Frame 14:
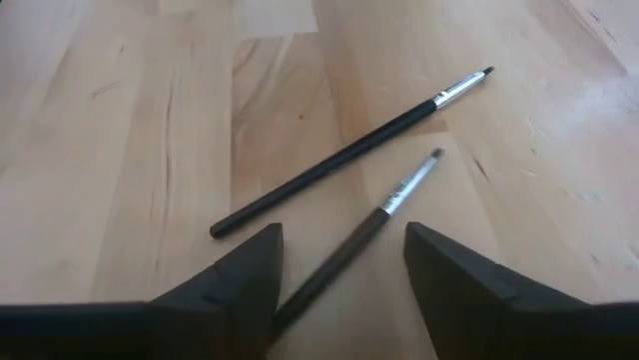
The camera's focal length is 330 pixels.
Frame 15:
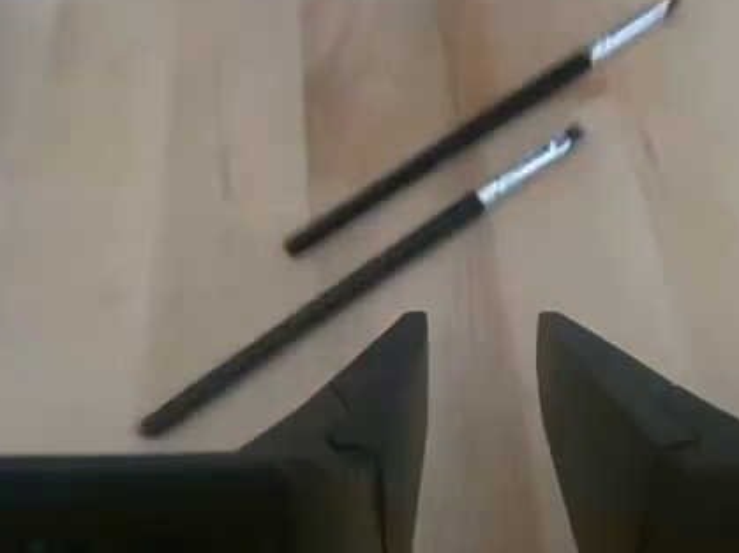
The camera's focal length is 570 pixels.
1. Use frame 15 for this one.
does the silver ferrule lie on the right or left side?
Right.
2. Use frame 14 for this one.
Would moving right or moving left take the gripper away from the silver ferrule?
Left.
